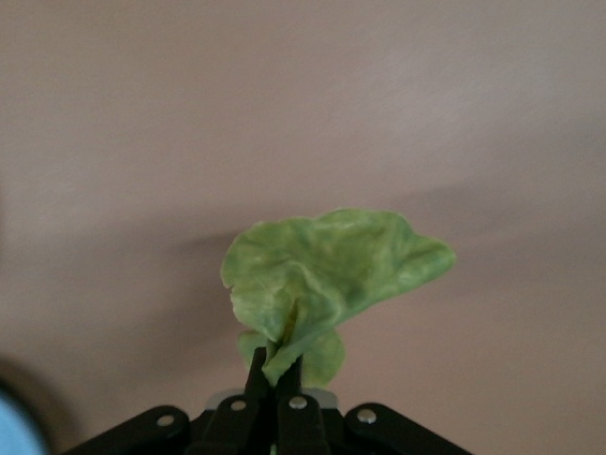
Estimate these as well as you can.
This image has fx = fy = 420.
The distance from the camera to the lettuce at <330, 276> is 152 mm.
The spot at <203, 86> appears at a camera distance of 290 mm.
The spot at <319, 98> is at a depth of 292 mm.
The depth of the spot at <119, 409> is 325 mm.
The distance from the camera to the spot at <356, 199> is 302 mm.
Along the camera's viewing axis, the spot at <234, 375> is 321 mm out.
